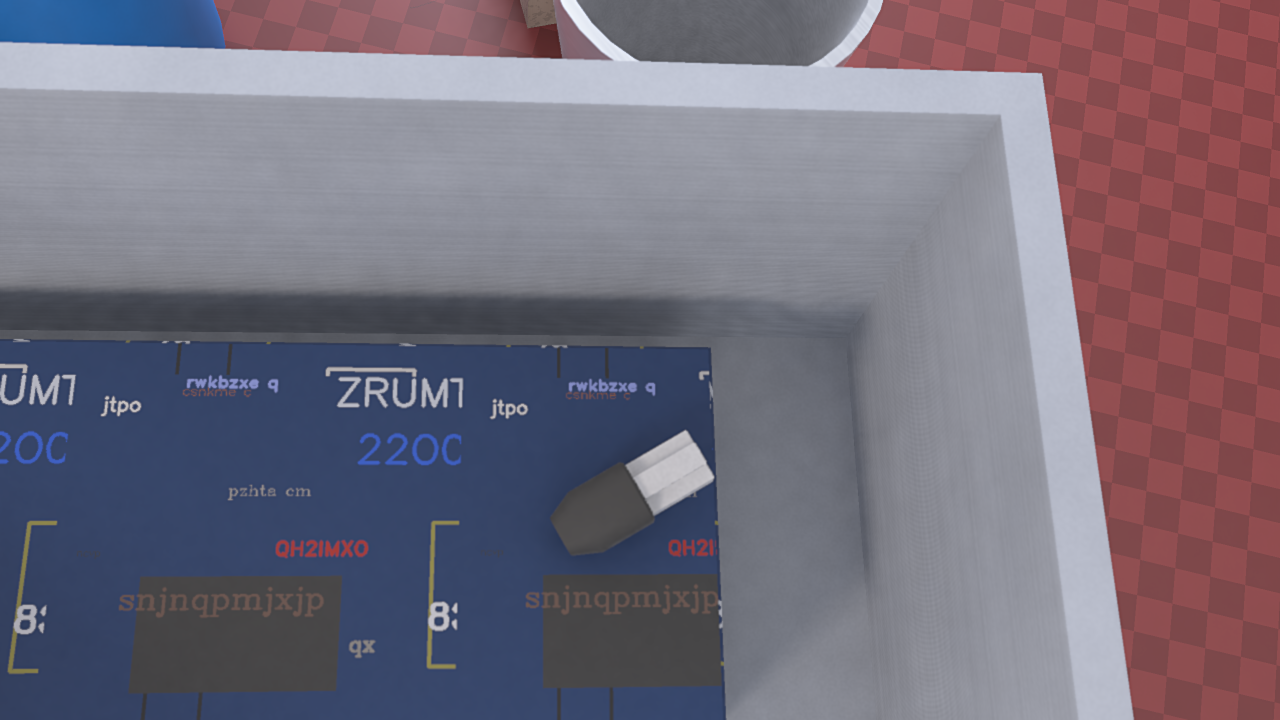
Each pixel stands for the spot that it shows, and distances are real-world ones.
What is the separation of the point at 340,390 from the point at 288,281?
32 mm

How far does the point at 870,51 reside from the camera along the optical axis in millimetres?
382

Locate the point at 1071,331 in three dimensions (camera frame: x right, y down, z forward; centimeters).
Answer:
(7.4, -0.5, 22.5)

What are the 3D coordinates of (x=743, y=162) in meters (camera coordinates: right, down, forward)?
(0.020, -0.038, 0.253)

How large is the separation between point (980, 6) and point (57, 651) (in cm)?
30.0

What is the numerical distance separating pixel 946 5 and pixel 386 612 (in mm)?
242

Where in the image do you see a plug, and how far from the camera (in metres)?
(629, 496), 0.271 metres

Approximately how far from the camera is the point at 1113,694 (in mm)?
205

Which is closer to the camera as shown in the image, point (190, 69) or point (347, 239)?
point (190, 69)

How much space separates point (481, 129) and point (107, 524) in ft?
0.39

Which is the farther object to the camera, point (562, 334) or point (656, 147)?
point (562, 334)

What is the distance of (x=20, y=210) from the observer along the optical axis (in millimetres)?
265

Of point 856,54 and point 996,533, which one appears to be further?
point 856,54

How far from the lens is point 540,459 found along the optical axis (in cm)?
28.9

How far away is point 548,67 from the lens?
0.23m

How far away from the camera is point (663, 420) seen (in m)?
0.29

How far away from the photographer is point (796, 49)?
33.2 cm

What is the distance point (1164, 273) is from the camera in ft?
1.20
